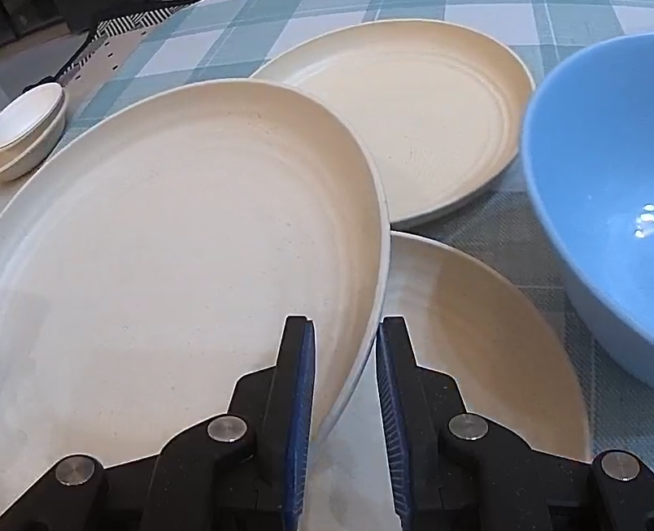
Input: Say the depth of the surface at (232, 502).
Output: around 6.9 cm
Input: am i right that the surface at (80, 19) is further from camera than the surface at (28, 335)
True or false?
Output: true
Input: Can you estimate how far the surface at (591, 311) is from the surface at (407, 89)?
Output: around 25.1 cm
